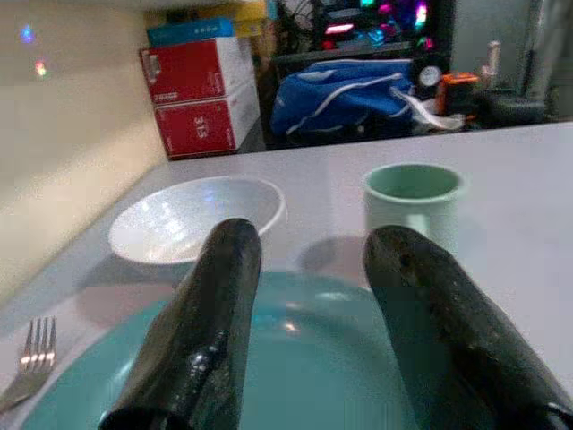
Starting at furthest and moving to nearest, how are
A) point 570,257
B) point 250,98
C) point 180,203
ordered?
point 250,98, point 180,203, point 570,257

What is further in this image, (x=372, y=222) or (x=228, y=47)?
(x=228, y=47)

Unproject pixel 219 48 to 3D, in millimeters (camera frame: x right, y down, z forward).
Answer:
(-126, -308, 685)

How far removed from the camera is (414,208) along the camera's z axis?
0.28 m

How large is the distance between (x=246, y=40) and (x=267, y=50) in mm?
167

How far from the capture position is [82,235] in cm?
46.0

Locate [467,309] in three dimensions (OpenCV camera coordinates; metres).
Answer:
(0.031, 0.017, 0.062)

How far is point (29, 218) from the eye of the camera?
0.41 metres

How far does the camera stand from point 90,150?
1.734 feet

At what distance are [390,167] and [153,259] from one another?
238mm

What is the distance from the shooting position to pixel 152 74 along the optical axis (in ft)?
2.31

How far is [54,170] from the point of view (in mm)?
452

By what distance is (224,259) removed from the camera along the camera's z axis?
0.08 meters

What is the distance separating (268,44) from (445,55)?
49.9 cm

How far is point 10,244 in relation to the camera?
0.38 metres

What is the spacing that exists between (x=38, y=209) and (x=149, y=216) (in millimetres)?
166

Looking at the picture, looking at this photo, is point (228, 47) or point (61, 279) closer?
point (61, 279)

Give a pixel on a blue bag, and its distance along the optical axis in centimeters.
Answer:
[344,94], 71.7 centimeters
